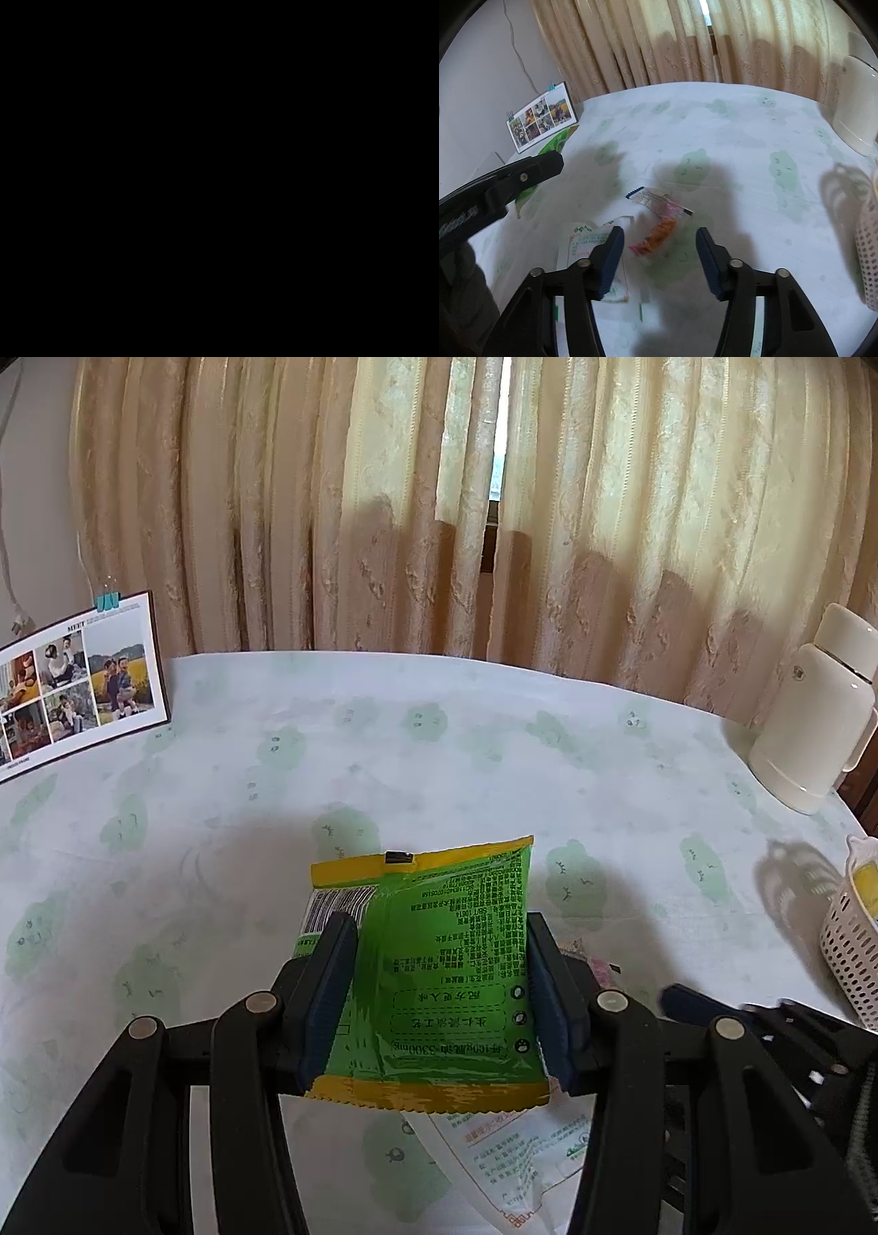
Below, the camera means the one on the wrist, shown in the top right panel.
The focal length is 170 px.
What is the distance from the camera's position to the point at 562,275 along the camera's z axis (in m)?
0.066

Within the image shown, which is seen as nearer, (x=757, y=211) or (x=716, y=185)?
(x=757, y=211)

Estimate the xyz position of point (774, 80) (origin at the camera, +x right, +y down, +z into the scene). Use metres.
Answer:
(0.554, -0.507, 0.549)

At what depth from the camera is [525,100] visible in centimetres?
75.6

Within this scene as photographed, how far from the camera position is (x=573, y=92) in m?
1.012

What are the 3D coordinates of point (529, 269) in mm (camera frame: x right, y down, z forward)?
(-175, 112, 157)

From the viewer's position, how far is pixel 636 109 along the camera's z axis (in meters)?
0.378

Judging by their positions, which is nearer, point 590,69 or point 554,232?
point 554,232

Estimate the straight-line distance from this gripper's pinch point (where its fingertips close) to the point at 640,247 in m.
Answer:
0.024

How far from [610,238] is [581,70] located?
119.7 centimetres

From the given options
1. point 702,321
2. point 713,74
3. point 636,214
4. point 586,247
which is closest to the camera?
point 702,321

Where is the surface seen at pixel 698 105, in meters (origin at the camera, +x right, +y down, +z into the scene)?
(0.082, -0.170, 0.322)

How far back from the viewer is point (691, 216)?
0.165 meters

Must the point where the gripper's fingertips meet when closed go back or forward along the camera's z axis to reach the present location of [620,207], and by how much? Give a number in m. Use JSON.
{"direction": "forward", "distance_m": 0.064}

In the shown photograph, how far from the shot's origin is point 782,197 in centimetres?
14.9

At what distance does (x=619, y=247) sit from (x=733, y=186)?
13.8 cm

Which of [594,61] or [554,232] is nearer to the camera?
[554,232]

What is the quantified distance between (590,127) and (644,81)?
1.864ft

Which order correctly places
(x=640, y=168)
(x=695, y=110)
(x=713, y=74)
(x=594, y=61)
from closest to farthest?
(x=640, y=168), (x=695, y=110), (x=713, y=74), (x=594, y=61)

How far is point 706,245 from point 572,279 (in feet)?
0.240

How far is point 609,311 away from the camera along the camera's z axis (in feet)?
0.357

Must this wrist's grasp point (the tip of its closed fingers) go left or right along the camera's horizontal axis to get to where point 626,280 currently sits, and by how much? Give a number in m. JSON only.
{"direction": "left", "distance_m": 0.029}

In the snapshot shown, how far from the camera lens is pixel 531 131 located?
43.6cm

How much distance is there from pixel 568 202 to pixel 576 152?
13.5 centimetres

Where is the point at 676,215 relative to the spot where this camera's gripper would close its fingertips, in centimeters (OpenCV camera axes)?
(1.6, -0.8, 3.5)

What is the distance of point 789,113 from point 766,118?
7.6cm

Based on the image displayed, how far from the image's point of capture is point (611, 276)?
8.0cm
